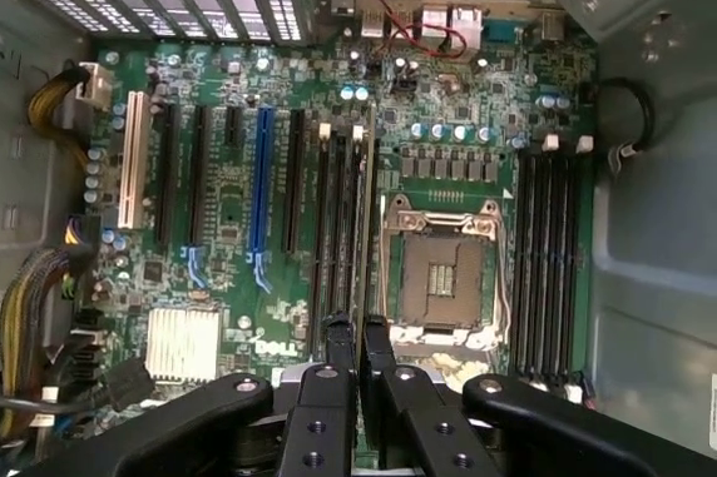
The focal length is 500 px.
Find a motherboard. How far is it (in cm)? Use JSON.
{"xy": [238, 158], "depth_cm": 31.7}
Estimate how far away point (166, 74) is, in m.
0.32
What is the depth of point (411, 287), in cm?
30.5
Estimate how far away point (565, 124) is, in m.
0.31
